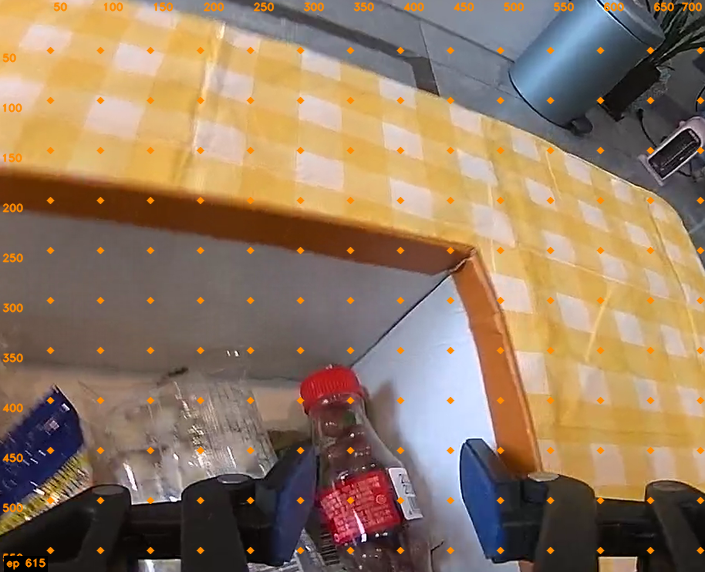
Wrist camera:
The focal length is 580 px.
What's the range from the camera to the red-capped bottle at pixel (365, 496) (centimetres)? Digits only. 16.8
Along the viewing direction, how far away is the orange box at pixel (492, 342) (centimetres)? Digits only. 16.9
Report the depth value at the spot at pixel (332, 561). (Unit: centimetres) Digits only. 16.3
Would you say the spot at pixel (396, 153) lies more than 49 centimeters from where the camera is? No.
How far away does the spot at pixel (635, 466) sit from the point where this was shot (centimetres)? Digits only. 33.2
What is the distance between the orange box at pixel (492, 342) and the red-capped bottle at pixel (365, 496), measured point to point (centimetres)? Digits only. 6.1
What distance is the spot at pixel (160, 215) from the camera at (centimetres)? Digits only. 14.4
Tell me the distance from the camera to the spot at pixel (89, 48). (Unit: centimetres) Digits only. 30.5
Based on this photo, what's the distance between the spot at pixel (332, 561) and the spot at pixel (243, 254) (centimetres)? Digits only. 9.7
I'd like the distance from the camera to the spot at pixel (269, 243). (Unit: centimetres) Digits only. 16.1
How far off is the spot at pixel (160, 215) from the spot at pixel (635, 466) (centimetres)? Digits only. 33.0
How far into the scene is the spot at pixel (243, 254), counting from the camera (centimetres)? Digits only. 16.3
